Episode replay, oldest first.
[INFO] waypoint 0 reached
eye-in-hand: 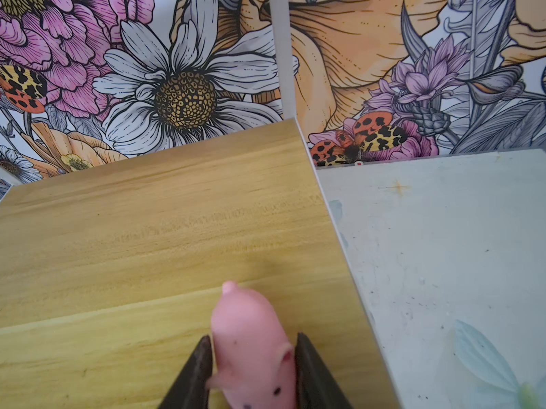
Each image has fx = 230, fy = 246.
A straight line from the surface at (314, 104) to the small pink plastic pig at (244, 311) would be thirty-two centimetres long.
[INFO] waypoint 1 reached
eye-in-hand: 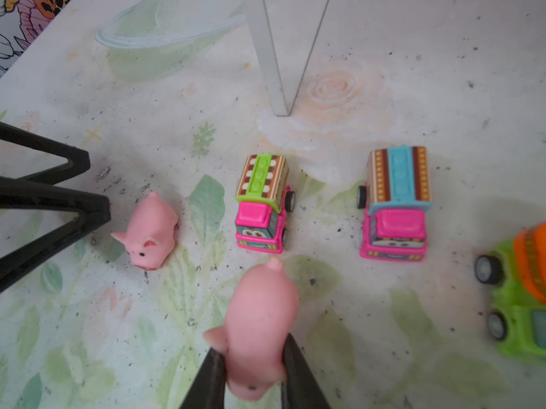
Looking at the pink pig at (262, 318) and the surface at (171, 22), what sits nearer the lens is the pink pig at (262, 318).
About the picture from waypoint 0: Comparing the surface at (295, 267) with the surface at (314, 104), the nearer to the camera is the surface at (295, 267).
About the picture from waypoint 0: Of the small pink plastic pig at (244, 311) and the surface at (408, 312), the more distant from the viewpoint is the surface at (408, 312).
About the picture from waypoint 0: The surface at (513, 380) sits twenty-two centimetres from the camera.
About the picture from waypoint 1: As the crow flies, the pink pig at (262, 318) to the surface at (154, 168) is seventeen centimetres.
